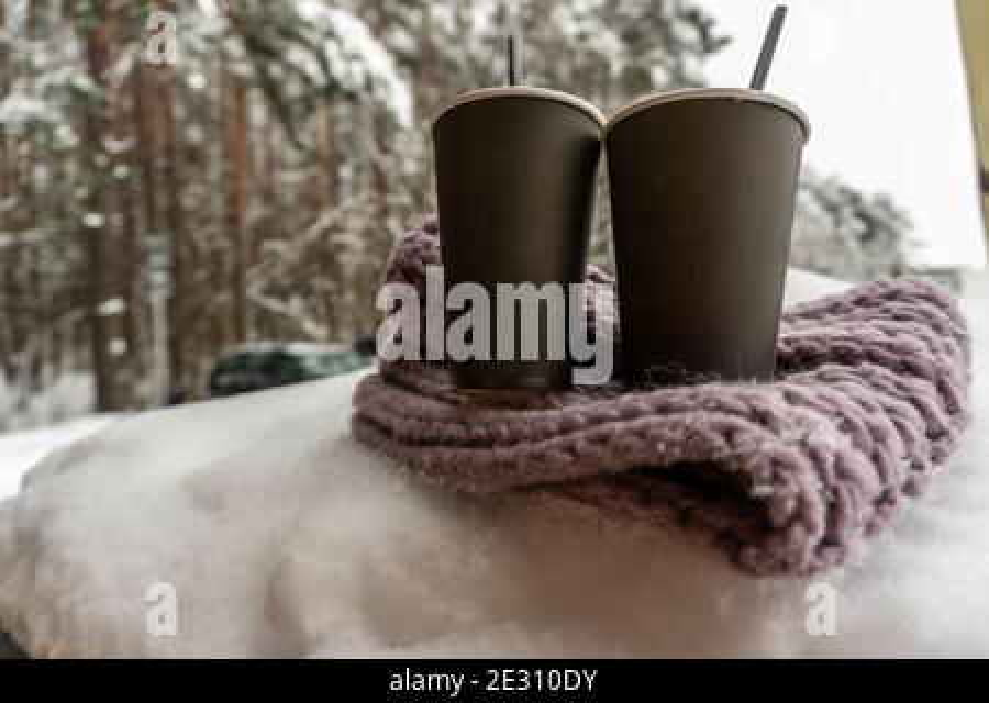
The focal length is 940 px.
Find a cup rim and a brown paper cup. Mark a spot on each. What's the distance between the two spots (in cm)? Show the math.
Cup rim: pixel (710, 95), depth ≈ 41.7 cm
Brown paper cup: pixel (515, 209), depth ≈ 44.0 cm
Offset across the image ≈ 9.8 cm
Depth offset = 44.0 - 41.7 = 2.3 cm
Total distance = √(offset across the image² + depth offset²) = √(9.8² + 2.3²) = 10.1 cm
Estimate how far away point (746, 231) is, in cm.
42.6
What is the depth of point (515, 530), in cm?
41.0
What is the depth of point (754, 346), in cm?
43.5
